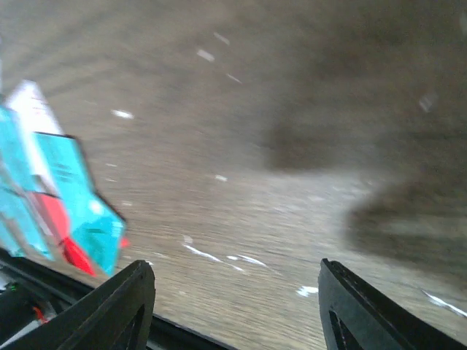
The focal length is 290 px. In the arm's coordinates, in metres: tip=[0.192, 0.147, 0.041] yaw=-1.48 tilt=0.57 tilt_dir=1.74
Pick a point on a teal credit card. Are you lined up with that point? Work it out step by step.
Teal credit card: pixel (98, 227)
Going straight down, the gripper lands at: (277, 228)
Error right in the image ≈ -0.140 m
Error up in the image ≈ -0.057 m
Image right, in the arm's axes = (cos(yaw), sin(yaw)) = (cos(-1.48), sin(-1.48)) = (0.091, -0.996)
Image up, in the arm's axes = (-sin(yaw), cos(yaw)) = (0.996, 0.091)
Move = error right * image right + error up * image up = -0.140 * (0.091, -0.996) + (-0.057) * (0.996, 0.091) = (-0.070, 0.134) m
Goal = tip + move = (0.192, 0.147) + (-0.070, 0.134) = (0.122, 0.281) m
Distance to move = sqrt((-0.070)^2 + 0.134^2) = 0.151 m
Lined up (within 0.02 m)? 0.151 >= 0.02, so no
